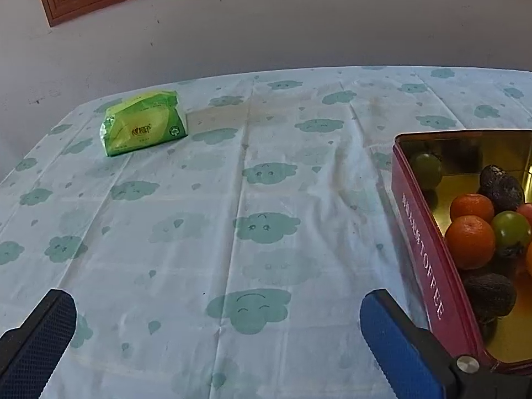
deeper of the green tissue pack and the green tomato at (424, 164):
green tissue pack
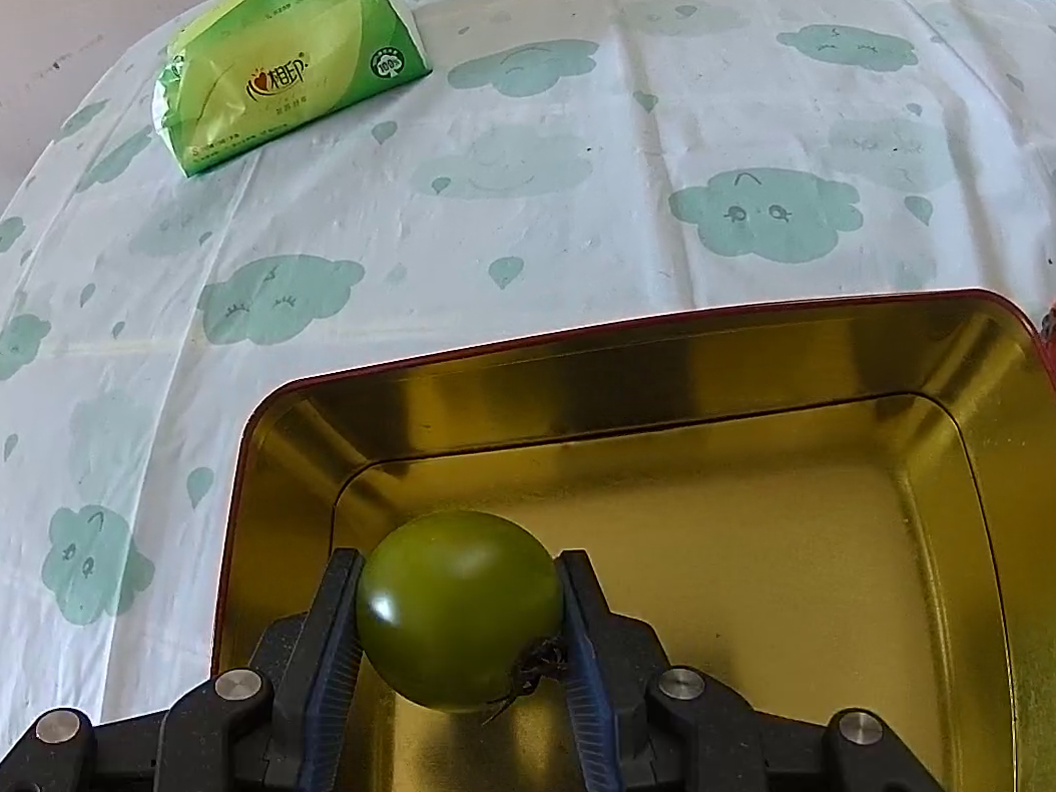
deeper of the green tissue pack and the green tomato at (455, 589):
green tissue pack
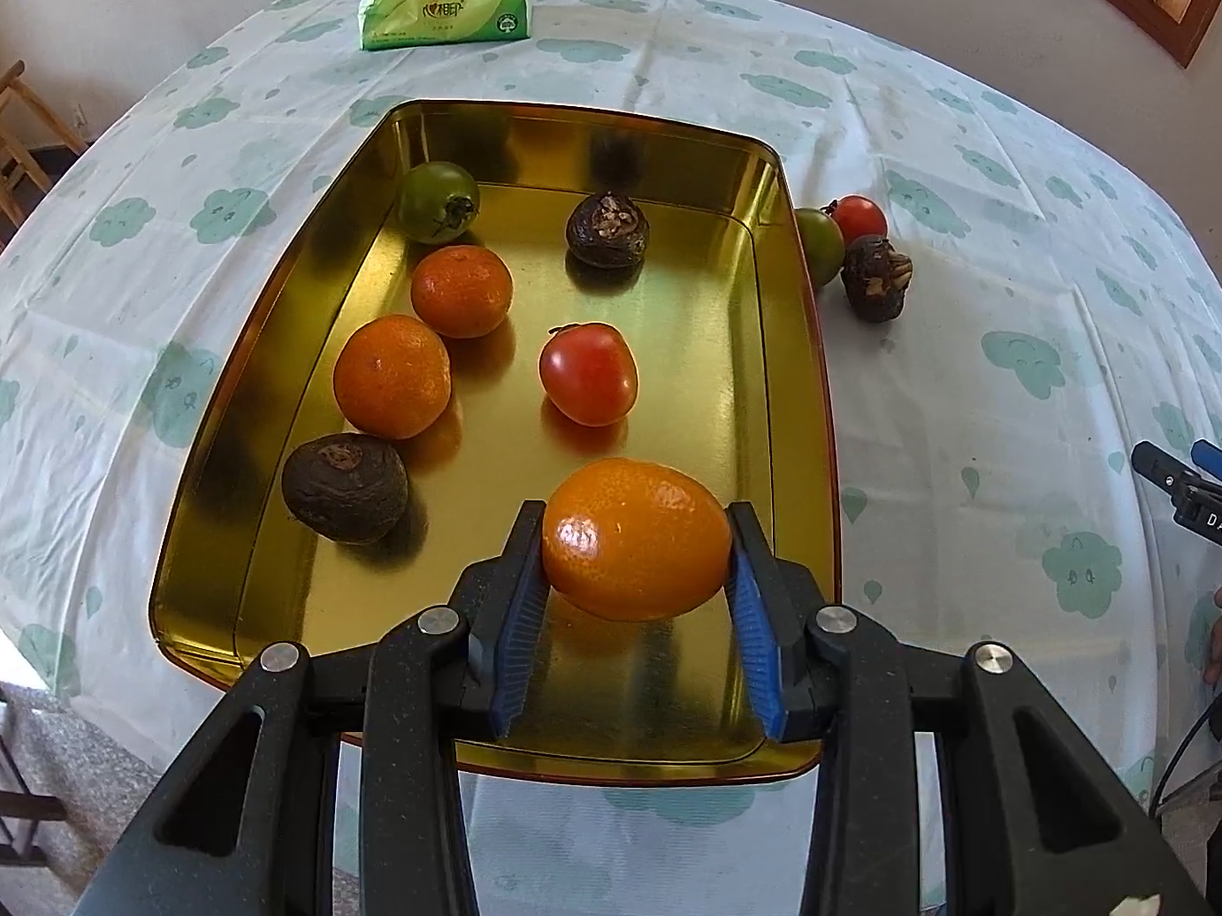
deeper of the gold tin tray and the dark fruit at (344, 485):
gold tin tray
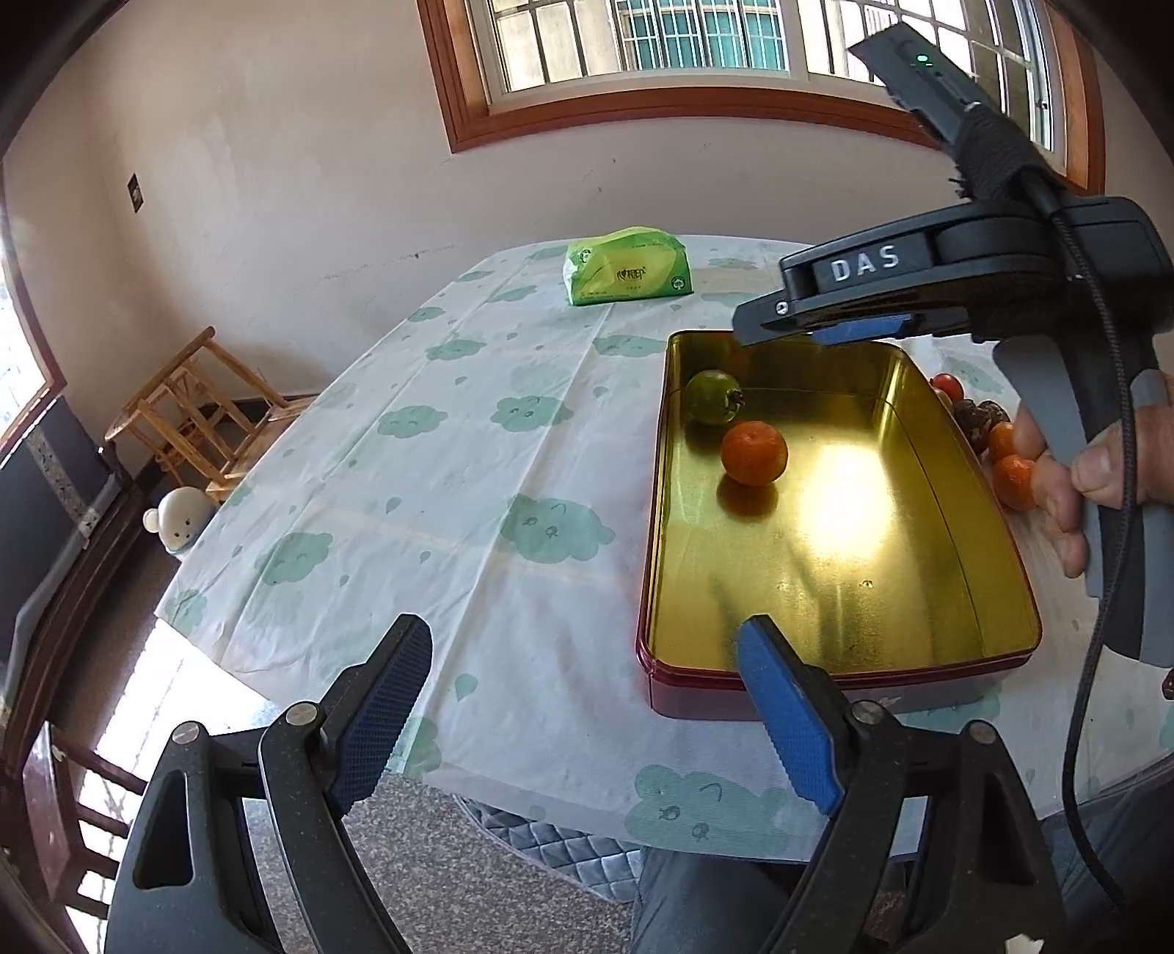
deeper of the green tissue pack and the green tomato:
green tissue pack
